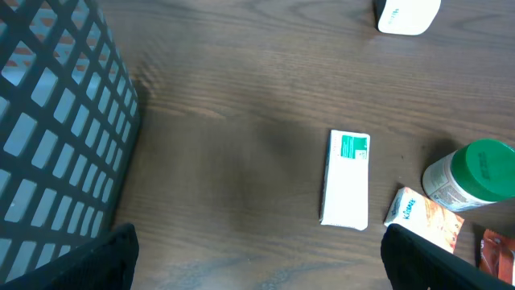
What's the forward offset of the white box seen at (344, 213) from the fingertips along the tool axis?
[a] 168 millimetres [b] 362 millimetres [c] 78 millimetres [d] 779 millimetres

[a] 168 millimetres

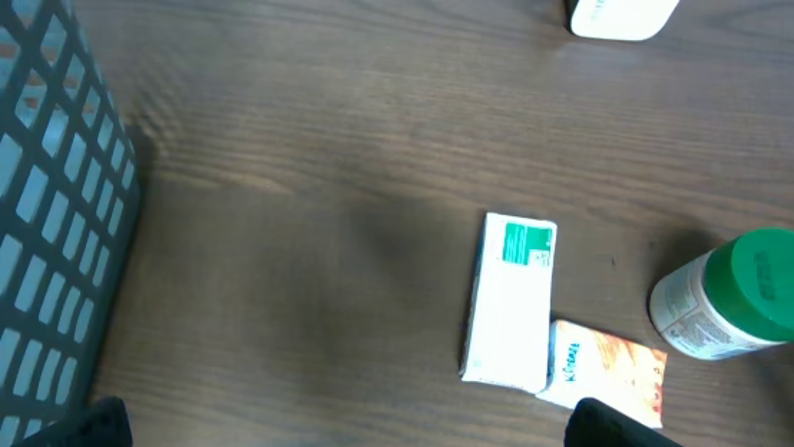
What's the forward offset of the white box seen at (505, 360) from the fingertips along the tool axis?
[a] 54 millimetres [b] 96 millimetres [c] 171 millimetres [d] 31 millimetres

[c] 171 millimetres

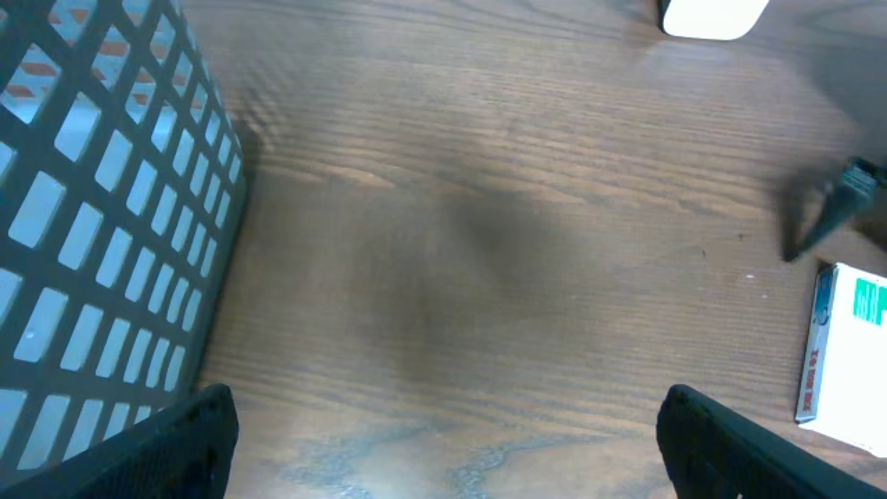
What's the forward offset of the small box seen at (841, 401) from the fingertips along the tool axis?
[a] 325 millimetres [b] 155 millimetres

[b] 155 millimetres

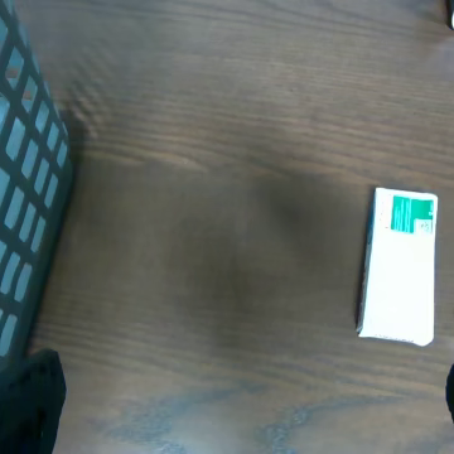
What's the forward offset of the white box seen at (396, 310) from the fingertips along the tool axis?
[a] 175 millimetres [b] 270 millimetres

[a] 175 millimetres

